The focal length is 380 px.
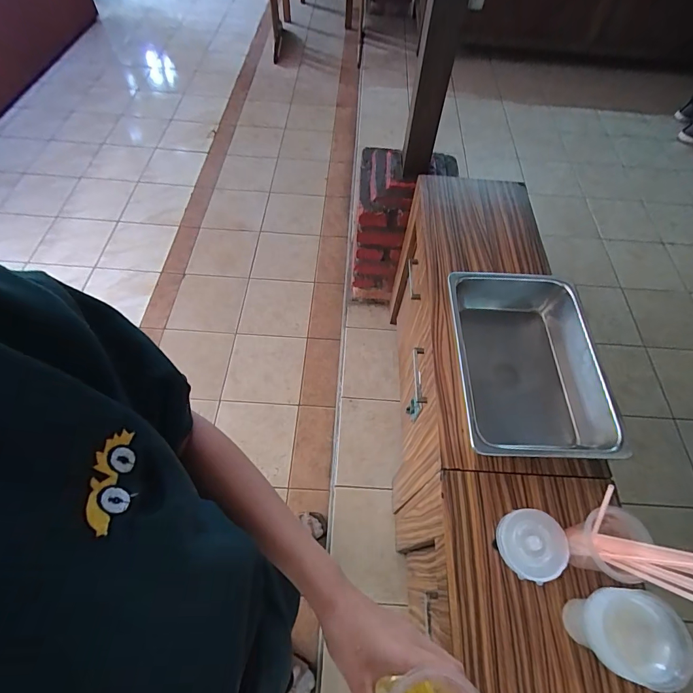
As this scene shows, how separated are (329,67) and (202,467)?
2.67 m

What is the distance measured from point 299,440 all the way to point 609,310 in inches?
52.60

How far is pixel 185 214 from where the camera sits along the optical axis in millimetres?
1724

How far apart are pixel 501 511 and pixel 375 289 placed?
0.98 metres

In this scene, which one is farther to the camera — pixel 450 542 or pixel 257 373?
pixel 257 373

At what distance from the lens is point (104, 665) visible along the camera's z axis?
0.18 metres

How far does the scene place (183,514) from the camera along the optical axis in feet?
0.80

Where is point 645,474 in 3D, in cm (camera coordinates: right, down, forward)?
(95.5, 40.7, 120.8)

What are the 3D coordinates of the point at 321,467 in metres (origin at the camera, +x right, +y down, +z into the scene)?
(-0.084, 0.412, 1.311)

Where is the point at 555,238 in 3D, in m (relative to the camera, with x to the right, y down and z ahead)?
(0.945, -0.487, 1.706)

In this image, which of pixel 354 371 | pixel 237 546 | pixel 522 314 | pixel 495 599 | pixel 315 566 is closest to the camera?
pixel 237 546

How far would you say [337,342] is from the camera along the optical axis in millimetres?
1509

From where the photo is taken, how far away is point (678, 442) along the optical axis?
127.4cm

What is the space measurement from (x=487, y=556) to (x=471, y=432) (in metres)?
0.19

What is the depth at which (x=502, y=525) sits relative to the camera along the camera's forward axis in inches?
23.22

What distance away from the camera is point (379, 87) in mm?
2212

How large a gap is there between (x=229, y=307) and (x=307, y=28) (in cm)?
159.6

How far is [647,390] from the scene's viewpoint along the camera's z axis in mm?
1352

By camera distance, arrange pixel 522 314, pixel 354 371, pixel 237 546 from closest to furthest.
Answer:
pixel 237 546 → pixel 522 314 → pixel 354 371

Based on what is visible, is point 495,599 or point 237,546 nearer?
point 237,546

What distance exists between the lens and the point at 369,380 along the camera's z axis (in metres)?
1.37

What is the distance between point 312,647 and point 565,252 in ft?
5.71

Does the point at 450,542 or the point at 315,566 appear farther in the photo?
the point at 450,542
